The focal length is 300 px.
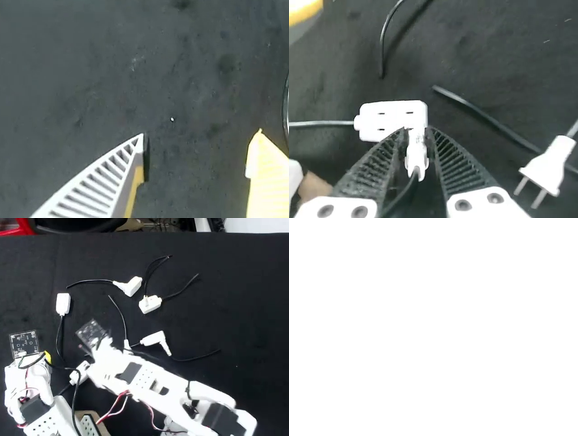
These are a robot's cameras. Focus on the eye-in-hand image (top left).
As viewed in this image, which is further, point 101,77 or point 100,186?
point 101,77

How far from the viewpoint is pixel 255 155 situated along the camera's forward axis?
10.8cm

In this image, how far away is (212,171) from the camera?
18.4 centimetres

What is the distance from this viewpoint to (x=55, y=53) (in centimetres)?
26.0

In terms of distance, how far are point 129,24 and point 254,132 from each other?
0.131 m

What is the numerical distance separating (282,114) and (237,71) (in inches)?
1.57

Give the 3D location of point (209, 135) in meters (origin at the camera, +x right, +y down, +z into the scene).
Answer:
(0.042, 0.017, 0.191)

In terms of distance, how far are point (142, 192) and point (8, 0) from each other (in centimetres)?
23.9

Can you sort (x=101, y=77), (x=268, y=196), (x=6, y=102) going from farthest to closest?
(x=6, y=102)
(x=101, y=77)
(x=268, y=196)

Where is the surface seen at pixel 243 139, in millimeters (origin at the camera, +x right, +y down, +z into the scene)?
(61, 19, 183)

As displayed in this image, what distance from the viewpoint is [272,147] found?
4.29 inches

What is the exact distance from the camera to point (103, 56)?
241mm

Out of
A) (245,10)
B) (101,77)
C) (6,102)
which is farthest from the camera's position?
(6,102)

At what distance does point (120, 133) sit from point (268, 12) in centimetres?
13.5

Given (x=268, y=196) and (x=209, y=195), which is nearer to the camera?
(x=268, y=196)

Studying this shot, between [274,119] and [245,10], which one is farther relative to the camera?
[245,10]

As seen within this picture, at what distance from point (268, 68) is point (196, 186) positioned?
8.9cm

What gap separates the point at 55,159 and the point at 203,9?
158 millimetres

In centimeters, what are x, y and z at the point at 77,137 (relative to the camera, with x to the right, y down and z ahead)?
(-5.0, 2.1, 22.6)

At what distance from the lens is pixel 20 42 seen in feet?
0.916

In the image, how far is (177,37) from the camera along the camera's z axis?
22.2cm

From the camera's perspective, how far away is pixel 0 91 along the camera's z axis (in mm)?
268

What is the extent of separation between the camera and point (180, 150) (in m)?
0.195
